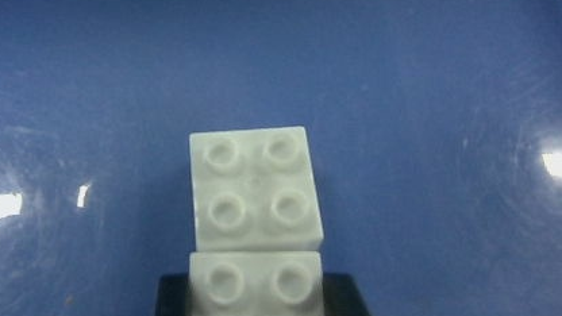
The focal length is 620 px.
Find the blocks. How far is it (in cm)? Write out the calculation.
Position in the image: (257, 187)
Edge pixels: (193, 195), (313, 187)
Span in pixels = sqrt((313 - 193)**2 + (195 - 187)**2) = 120 px
Physical span ~ 3.1 cm
Distance from the camera = focal length * physical span / span in pixels = 620 * 3.1 / 120 = 16.0 cm
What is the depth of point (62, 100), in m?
0.197
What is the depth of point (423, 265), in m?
0.172
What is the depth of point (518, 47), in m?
0.211
